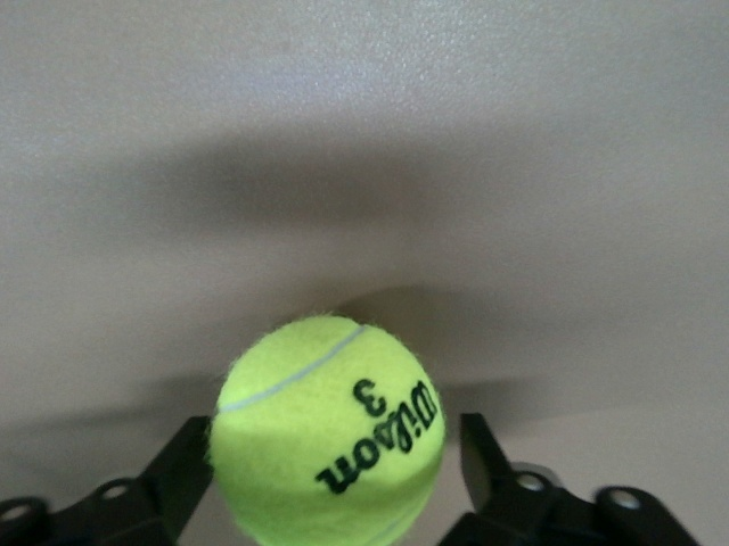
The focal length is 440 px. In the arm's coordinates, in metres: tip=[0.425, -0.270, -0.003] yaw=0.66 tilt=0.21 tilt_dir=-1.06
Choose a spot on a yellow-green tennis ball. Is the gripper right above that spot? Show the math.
Yellow-green tennis ball: pixel (327, 435)
Where the gripper would land: (339, 427)
Error right in the picture ≈ 0.002 m
Error up in the picture ≈ 0.034 m
Picture right, in the arm's axes = (cos(yaw), sin(yaw)) = (cos(0.66), sin(0.66)) = (0.790, 0.613)
Picture up, in the arm's axes = (-sin(yaw), cos(yaw)) = (-0.613, 0.790)
Move = error right × picture right + error up × picture up = 0.002 × (0.790, 0.613) + 0.034 × (-0.613, 0.790) = (-0.019, 0.028) m
Target = tip + move = (0.425, -0.270) + (-0.019, 0.028) = (0.406, -0.242) m
Length of the move = √((-0.019)² + 0.028²) = 0.034 m
Lined up (within 0.02 m)? 0.034 ≥ 0.02, so no
